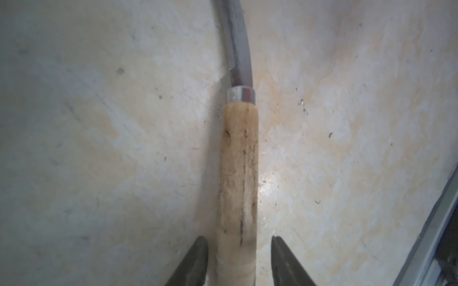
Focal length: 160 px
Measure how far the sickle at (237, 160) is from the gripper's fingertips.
About 4.9 centimeters.
